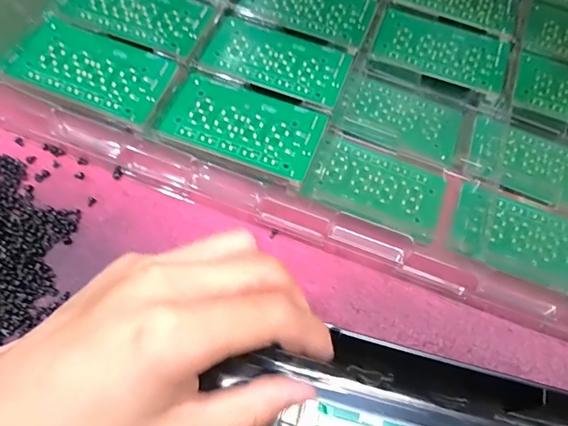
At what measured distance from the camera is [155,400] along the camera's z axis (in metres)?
0.159

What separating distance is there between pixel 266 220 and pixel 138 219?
0.285ft

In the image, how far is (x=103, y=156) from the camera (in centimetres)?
33.0

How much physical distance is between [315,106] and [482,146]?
13.2cm

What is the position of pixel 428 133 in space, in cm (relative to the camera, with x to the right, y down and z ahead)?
(11.0, -6.1, 36.7)

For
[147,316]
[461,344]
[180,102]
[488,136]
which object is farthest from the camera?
[488,136]

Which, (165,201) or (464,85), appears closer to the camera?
(165,201)

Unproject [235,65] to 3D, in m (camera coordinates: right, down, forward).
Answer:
(-0.037, -0.110, 0.358)

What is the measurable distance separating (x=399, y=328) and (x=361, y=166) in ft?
0.387

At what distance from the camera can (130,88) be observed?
33.3 centimetres

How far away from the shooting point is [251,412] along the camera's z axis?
0.599 feet

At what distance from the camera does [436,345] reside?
29.6 centimetres

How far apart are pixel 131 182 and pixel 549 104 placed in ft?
1.067

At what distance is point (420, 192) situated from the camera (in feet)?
1.115

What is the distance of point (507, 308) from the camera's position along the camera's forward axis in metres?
0.308

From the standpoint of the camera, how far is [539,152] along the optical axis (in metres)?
0.371

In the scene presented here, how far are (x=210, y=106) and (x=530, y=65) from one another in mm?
263

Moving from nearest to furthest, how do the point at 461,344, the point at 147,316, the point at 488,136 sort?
the point at 147,316, the point at 461,344, the point at 488,136

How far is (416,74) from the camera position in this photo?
1.255 ft

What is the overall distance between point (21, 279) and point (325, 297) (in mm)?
193

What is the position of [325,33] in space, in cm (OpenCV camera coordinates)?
(3.4, -14.4, 39.0)

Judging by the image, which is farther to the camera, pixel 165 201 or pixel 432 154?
pixel 432 154

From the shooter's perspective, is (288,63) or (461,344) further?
(288,63)
